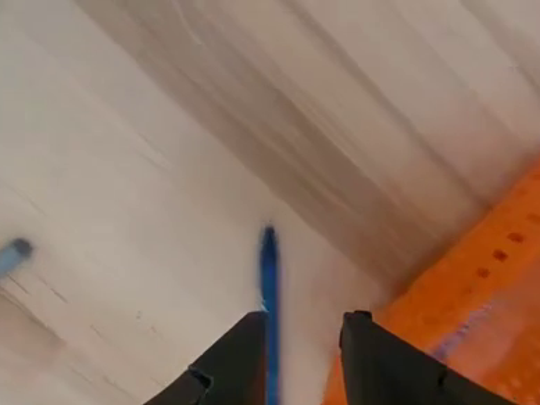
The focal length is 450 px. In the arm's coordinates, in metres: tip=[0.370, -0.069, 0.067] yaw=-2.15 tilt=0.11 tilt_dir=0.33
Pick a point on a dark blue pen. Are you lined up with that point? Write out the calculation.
Dark blue pen: pixel (270, 290)
Spot straight below the gripper: (309, 248)
Offset right in the picture ≈ -0.016 m
Offset up in the picture ≈ -0.018 m
Picture right, in the arm's axes = (cos(yaw), sin(yaw)) = (cos(-2.15), sin(-2.15)) = (-0.547, -0.837)
Picture up, in the arm's axes = (-sin(yaw), cos(yaw)) = (0.837, -0.547)
Move = offset right × picture right + offset up × picture up = -0.016 × (-0.547, -0.837) + (-0.018) × (0.837, -0.547) = (-0.006, 0.023) m
Goal = tip + move = (0.370, -0.069) + (-0.006, 0.023) = (0.364, -0.046) m
Length of the move = √((-0.006)² + 0.023²) = 0.024 m
Lined up (within 0.02 m)? 0.024 ≥ 0.02, so no
